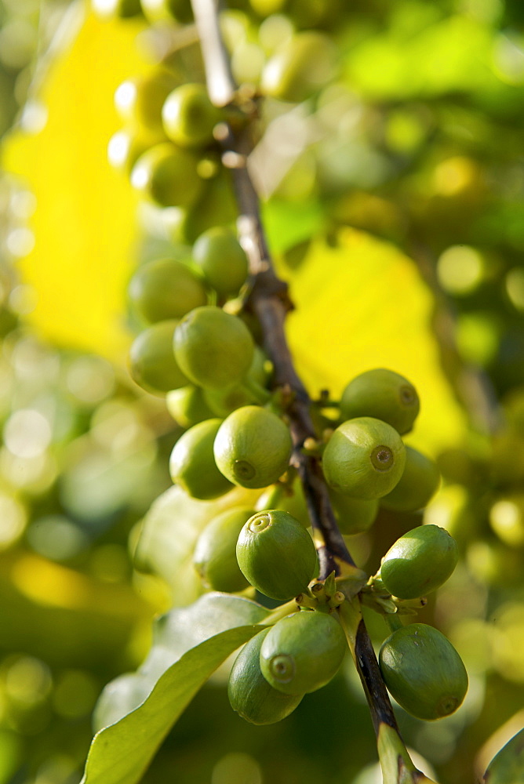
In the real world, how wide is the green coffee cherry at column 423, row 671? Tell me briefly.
Around 14 millimeters across.
